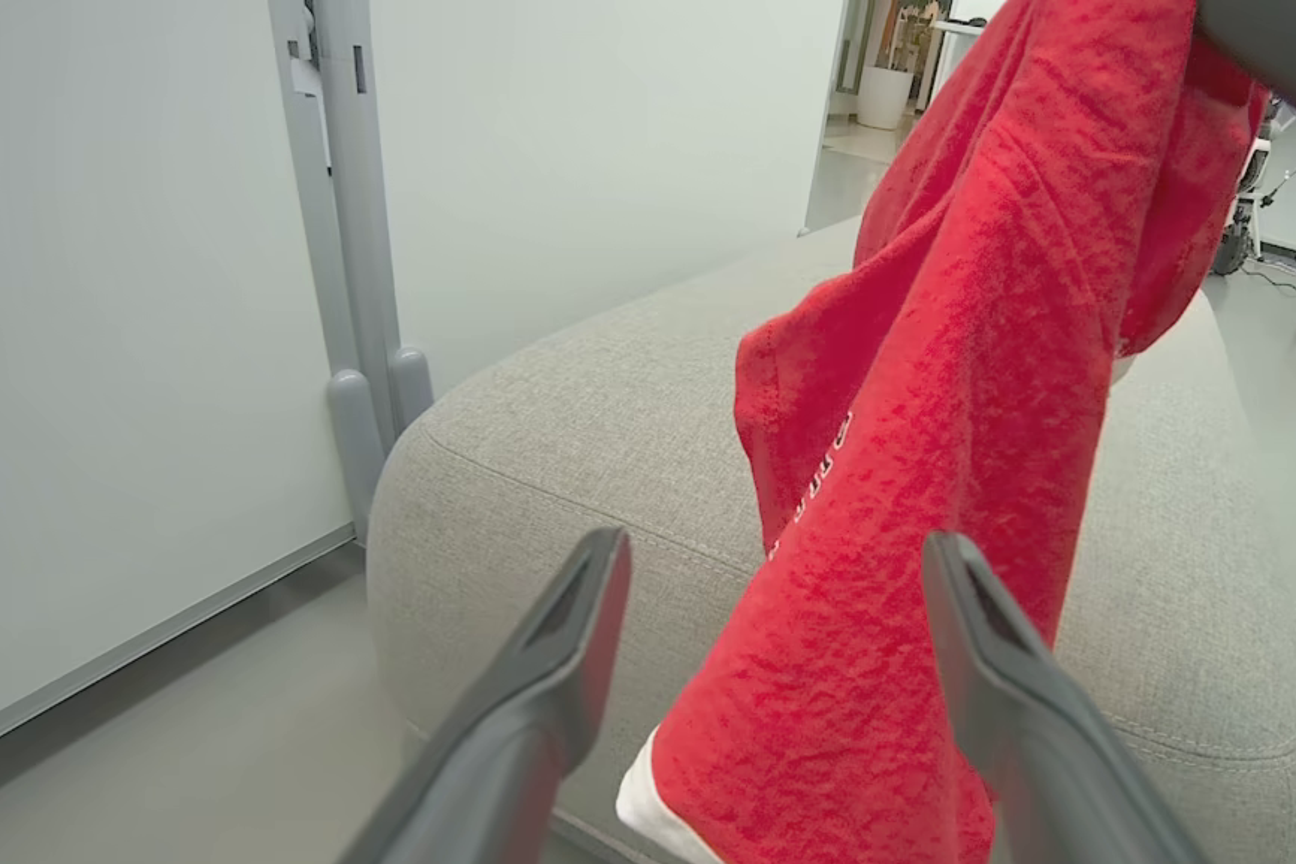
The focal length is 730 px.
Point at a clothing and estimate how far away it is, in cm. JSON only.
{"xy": [923, 383], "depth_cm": 17.1}
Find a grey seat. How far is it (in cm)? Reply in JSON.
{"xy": [577, 443], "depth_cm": 41.1}
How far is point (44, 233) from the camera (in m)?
0.429
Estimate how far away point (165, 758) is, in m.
0.567
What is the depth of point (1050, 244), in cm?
17.1
